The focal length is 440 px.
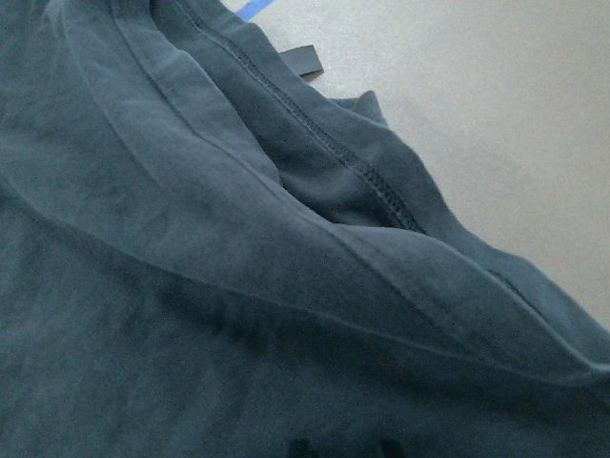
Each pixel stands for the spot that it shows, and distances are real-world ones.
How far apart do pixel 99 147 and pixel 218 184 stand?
0.094m

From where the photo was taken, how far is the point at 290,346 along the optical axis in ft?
0.558

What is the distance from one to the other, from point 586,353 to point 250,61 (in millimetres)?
185

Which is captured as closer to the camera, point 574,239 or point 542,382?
point 542,382

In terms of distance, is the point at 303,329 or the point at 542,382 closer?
the point at 542,382

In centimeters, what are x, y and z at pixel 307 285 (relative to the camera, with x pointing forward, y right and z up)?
(14.7, 0.0, -1.9)

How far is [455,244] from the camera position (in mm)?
172

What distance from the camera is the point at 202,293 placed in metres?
0.186

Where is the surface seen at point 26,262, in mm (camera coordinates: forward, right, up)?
(222, -142, -18)

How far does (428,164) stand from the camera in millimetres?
189

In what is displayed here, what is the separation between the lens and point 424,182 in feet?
0.540

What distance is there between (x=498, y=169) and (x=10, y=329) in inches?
9.22

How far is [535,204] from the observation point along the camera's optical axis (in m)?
0.173

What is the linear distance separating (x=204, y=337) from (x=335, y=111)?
0.112 metres

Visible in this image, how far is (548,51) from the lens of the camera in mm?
190

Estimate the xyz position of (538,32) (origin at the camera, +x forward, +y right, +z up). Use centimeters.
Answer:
(19.4, 10.2, 8.6)

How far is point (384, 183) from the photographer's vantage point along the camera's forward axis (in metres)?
0.162

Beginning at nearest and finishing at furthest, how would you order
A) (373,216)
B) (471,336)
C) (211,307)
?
(471,336) < (373,216) < (211,307)

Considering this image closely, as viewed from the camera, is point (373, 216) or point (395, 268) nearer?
point (395, 268)

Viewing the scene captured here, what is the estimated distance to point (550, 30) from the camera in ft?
0.633

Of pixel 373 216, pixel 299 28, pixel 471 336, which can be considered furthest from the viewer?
pixel 299 28

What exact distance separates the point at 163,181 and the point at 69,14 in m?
0.120

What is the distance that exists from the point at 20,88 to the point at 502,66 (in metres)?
0.263
